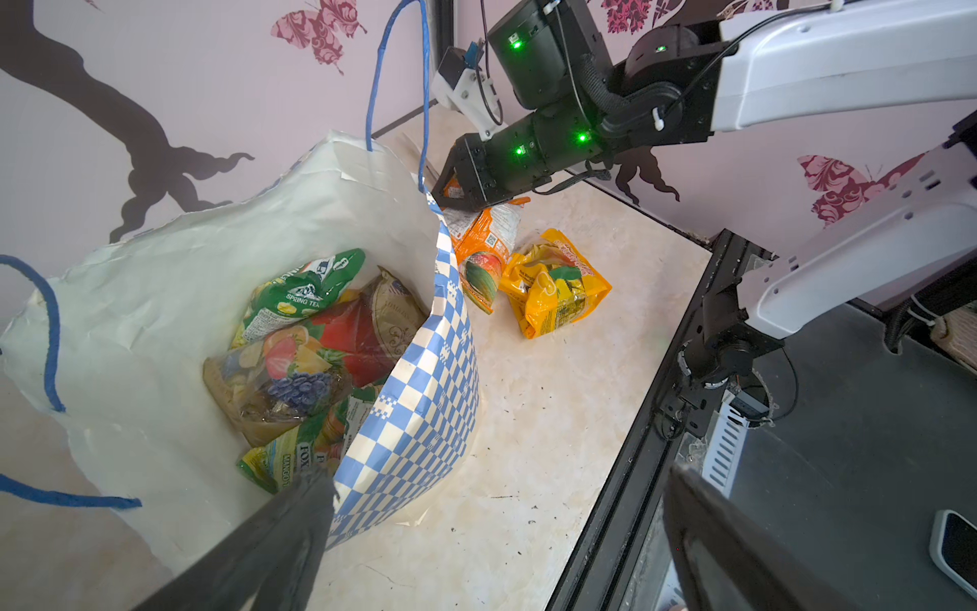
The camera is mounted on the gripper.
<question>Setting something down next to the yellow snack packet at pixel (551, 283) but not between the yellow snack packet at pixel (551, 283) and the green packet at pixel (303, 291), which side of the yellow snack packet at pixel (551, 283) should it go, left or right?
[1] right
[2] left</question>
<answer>1</answer>
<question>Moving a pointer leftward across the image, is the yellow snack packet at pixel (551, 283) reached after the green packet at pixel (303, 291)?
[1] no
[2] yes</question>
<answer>1</answer>
